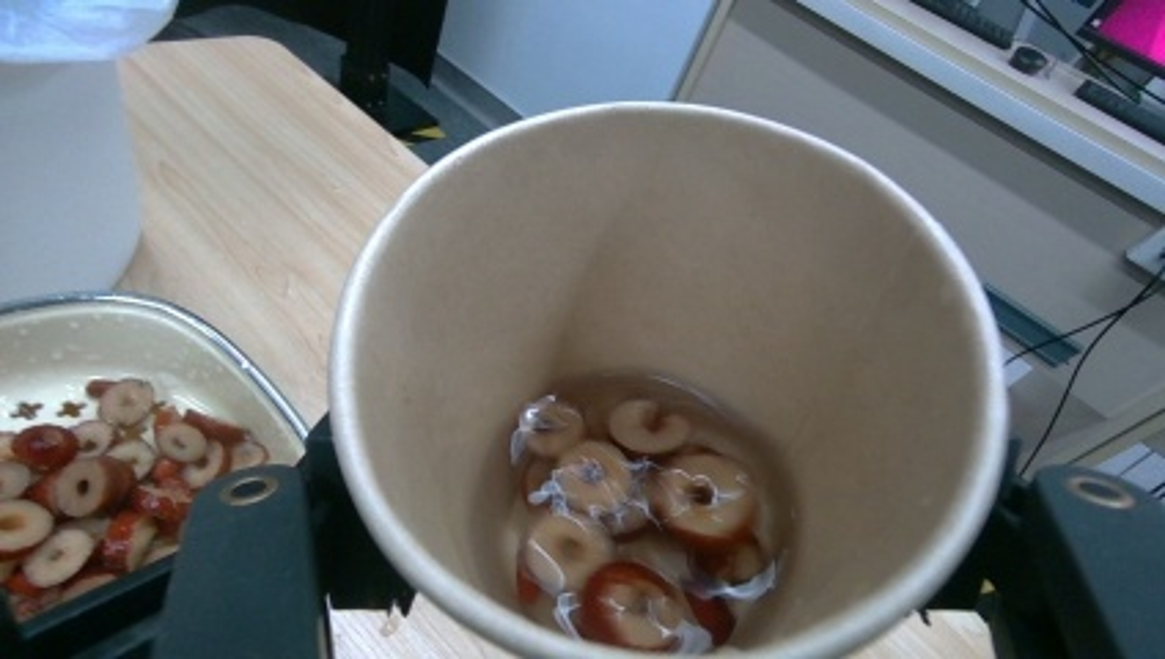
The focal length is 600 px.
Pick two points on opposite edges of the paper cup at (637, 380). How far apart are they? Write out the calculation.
True span ≈ 7.6 cm
Edges: (331, 380), (1001, 380)
Span in the image = 1001 − 331 = 670 px
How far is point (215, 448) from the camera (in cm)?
18.9
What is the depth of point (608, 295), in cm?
13.3
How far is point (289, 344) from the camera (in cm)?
35.9
